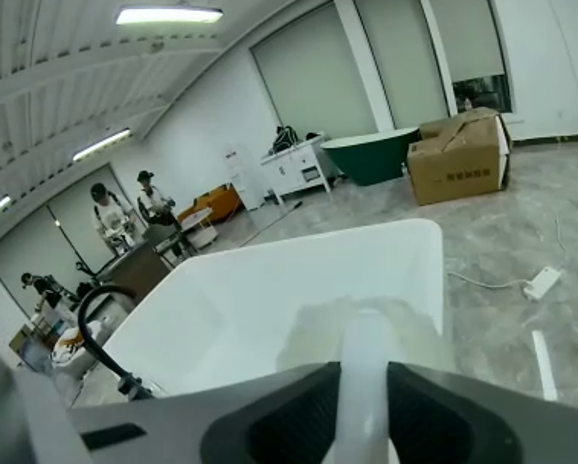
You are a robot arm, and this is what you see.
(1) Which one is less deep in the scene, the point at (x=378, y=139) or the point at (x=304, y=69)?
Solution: point at (x=378, y=139)
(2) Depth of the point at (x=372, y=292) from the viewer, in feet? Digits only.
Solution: 2.6
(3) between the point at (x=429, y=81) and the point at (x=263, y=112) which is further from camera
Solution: point at (x=263, y=112)
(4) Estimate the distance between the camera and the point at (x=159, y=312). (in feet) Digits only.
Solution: 4.2
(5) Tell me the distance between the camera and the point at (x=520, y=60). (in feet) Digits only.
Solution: 4.9
